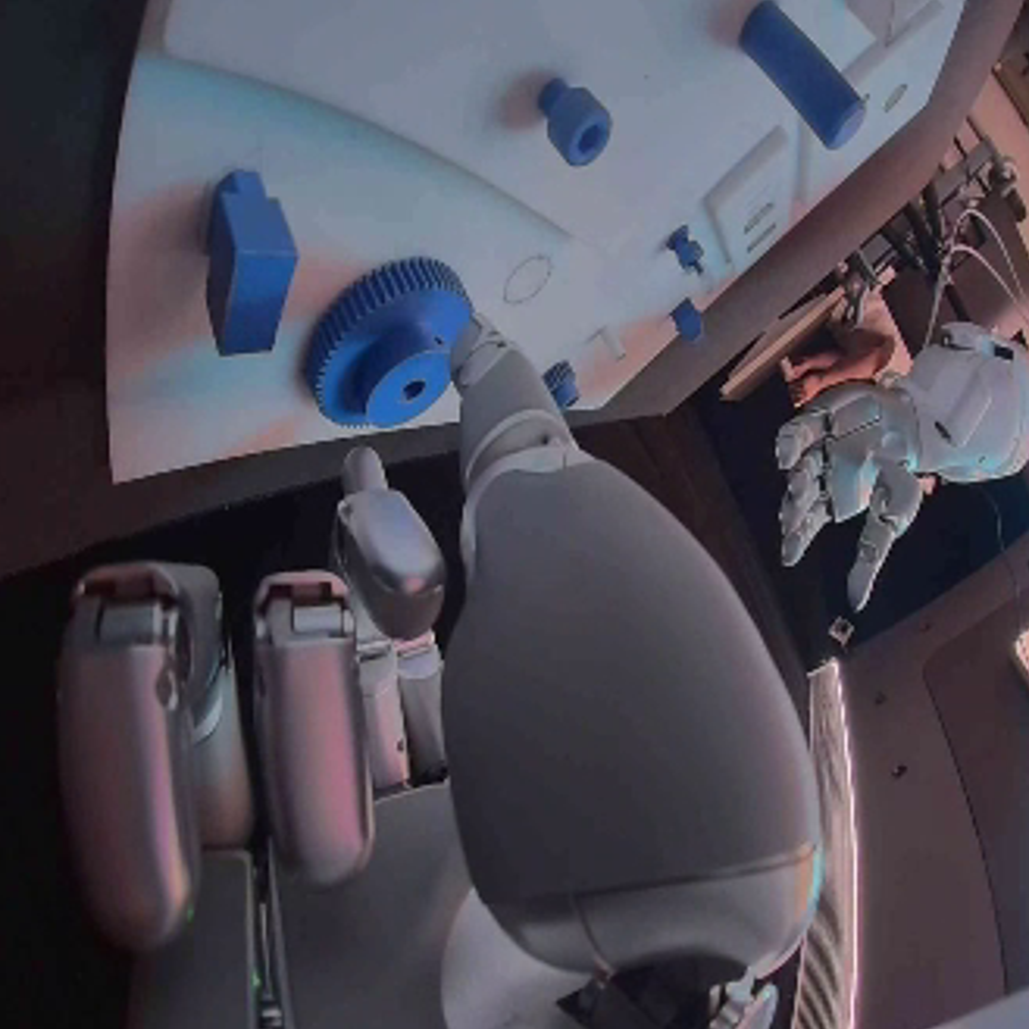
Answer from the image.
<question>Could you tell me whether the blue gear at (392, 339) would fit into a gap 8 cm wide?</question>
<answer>Yes</answer>
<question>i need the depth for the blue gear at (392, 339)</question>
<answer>12.5 cm</answer>
